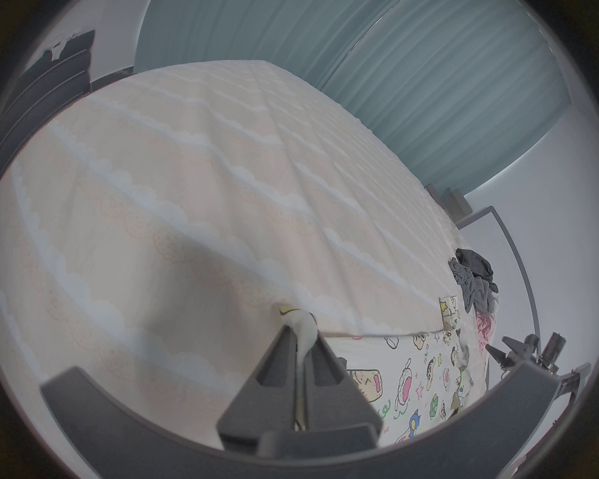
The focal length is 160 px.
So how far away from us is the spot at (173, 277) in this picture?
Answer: That's 7.9 centimeters.
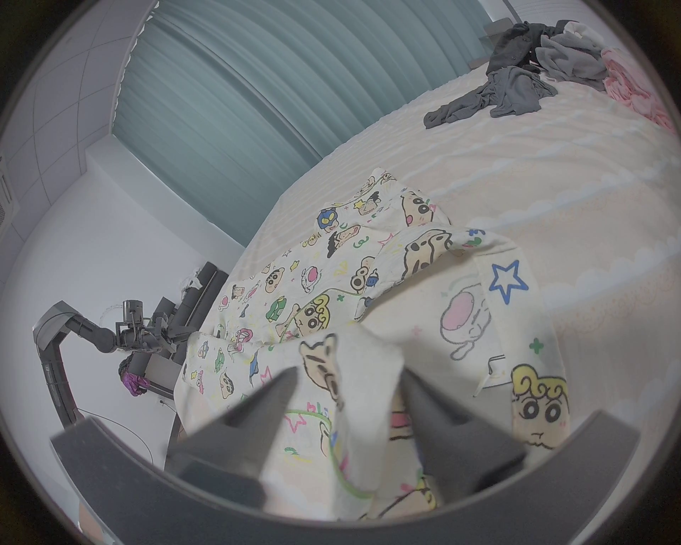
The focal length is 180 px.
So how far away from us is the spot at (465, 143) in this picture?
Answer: That's 20.7 centimeters.
